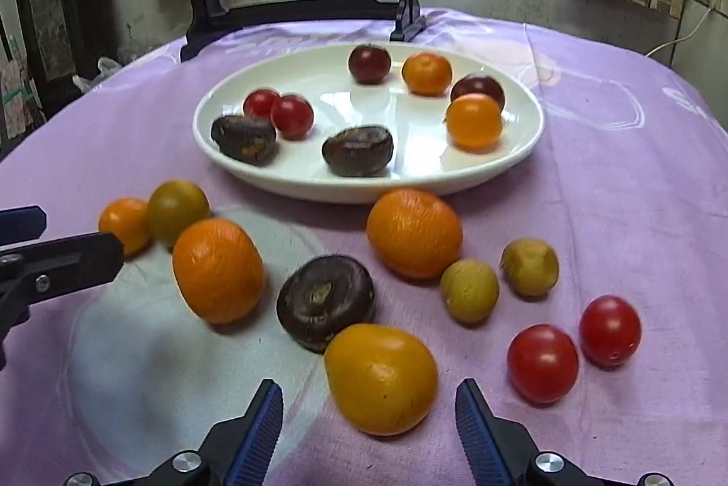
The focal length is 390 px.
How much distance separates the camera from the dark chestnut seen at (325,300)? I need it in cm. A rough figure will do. 15 centimetres
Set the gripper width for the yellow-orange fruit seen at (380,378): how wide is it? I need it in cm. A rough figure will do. 4 centimetres
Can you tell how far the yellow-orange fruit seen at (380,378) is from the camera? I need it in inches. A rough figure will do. 5 inches
